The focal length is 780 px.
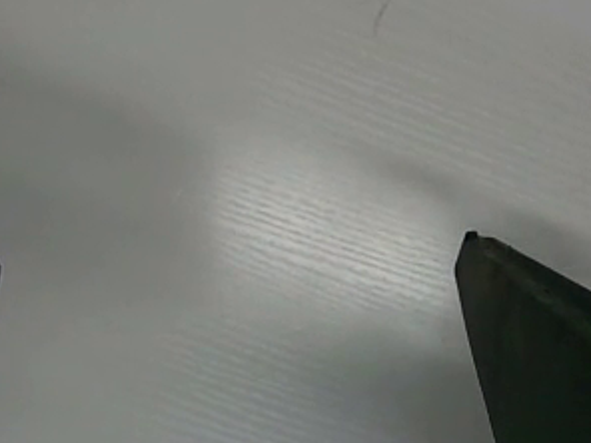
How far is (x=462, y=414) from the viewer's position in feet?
1.162

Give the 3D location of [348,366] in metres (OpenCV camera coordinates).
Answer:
(0.022, 0.061, 0.340)

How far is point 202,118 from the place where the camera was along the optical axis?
0.315 m

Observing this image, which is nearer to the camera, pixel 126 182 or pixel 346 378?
pixel 126 182

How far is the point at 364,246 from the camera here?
1.102 ft

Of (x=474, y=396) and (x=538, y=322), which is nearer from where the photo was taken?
(x=538, y=322)

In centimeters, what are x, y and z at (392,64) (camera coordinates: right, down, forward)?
(4.1, -6.7, 33.1)

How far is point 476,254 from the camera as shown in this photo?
5.65 inches

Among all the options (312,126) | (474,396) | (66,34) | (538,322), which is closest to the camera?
(538,322)

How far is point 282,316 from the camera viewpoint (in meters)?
0.331

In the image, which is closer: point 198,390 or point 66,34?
point 66,34

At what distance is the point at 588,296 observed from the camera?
0.111 metres

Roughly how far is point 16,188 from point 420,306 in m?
0.175

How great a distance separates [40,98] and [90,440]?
13.8 centimetres

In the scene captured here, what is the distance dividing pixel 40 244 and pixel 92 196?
0.028 metres

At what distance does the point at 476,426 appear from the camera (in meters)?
0.356

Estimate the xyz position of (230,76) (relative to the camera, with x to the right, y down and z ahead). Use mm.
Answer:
(-27, -59, 316)

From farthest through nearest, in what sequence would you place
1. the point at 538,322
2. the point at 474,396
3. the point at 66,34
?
the point at 474,396 > the point at 66,34 > the point at 538,322

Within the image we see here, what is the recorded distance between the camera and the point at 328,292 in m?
0.334

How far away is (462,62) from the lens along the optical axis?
0.338 meters

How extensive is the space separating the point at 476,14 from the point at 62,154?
185 mm

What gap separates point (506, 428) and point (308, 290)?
20.6 centimetres

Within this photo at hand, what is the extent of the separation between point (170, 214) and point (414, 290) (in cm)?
11.0
